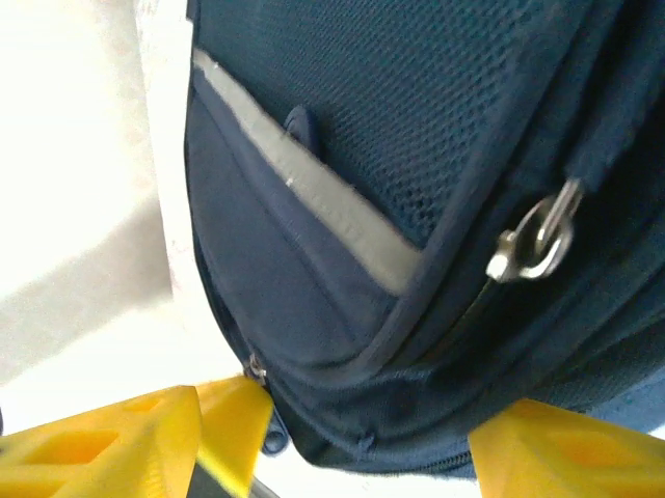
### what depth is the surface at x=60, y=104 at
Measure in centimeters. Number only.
54.6

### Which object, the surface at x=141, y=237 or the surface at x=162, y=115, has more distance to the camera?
surface at x=141, y=237

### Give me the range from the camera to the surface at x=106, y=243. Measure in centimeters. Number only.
57.4

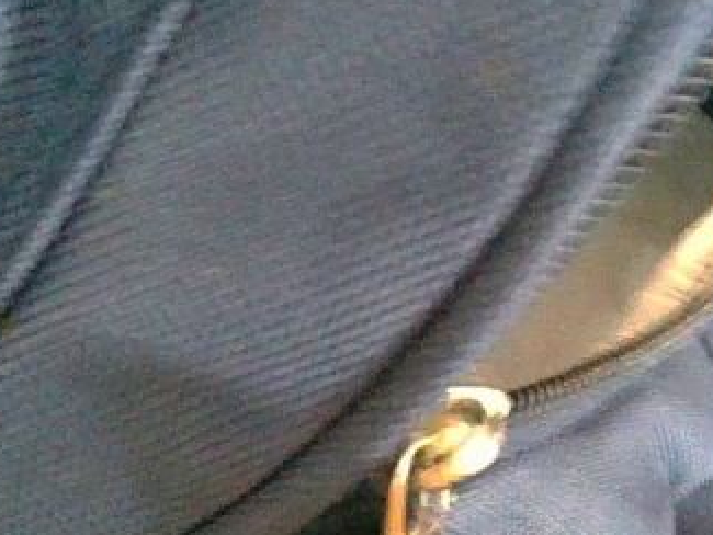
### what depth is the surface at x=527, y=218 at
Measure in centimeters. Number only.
7.2

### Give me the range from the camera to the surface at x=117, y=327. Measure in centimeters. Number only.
7.3

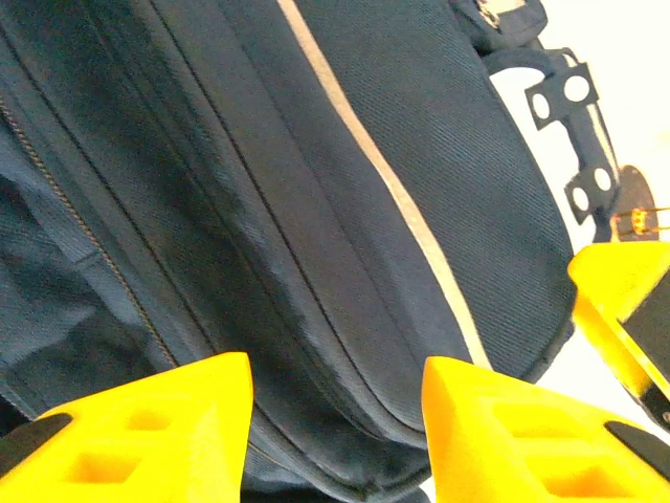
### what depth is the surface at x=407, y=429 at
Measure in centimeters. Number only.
13.7

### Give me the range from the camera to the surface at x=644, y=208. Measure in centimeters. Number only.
54.8

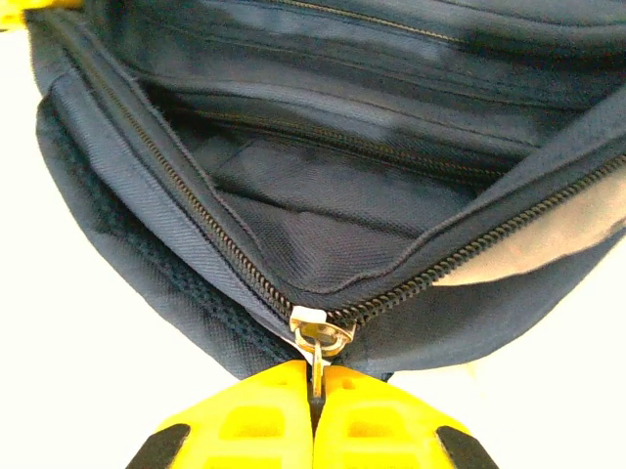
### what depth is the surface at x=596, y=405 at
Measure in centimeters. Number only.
13.7

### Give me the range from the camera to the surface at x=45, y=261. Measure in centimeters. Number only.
23.5

